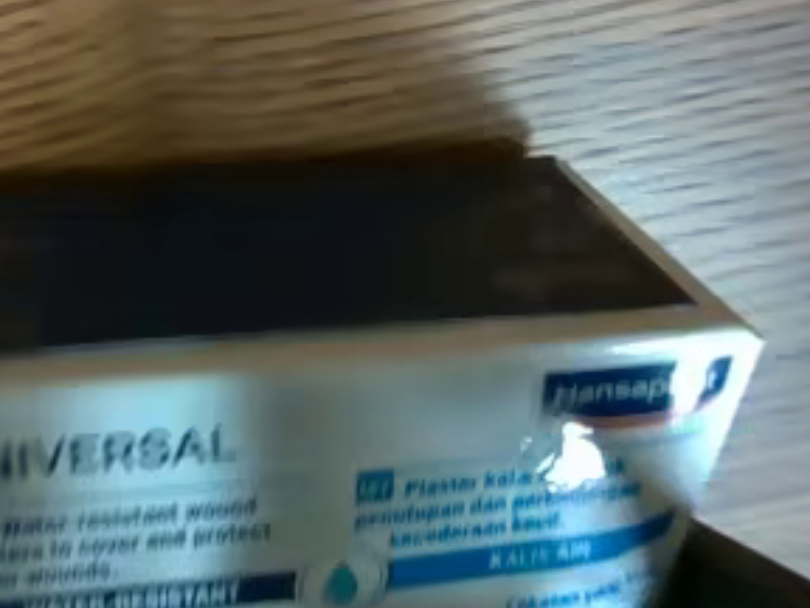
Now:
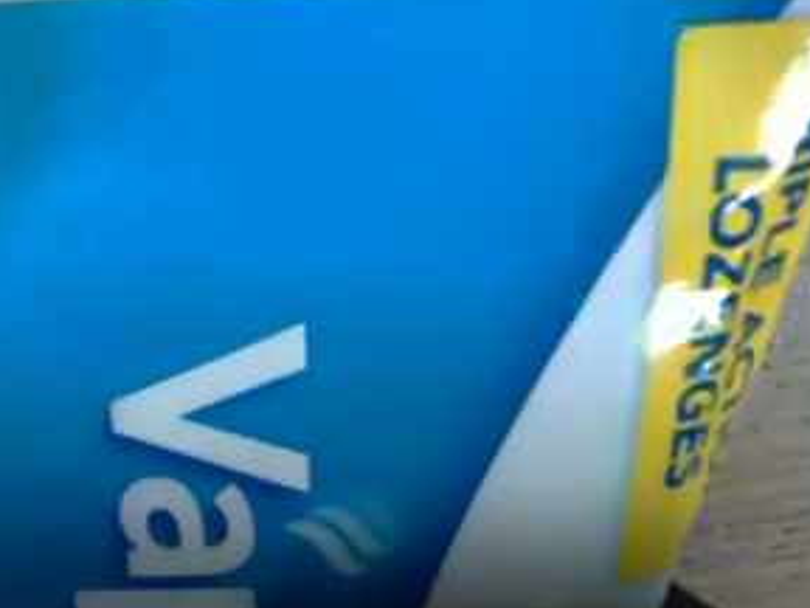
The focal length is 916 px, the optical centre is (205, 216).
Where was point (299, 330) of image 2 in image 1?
out of view
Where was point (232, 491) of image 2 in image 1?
out of view
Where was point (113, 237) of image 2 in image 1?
out of view
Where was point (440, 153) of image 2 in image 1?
out of view
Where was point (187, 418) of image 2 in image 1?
out of view
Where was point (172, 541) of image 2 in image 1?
out of view
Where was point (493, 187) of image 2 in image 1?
out of view
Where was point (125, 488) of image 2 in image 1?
out of view
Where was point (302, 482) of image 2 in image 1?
out of view
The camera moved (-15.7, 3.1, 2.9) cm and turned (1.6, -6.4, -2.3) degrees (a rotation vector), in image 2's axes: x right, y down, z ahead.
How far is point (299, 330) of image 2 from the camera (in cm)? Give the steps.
Same point in image 1: out of view, so can't triangulate
Depth by eye ≈ 5.3 cm
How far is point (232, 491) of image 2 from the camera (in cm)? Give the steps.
Same point in image 1: out of view, so can't triangulate
Depth by eye ≈ 5.8 cm
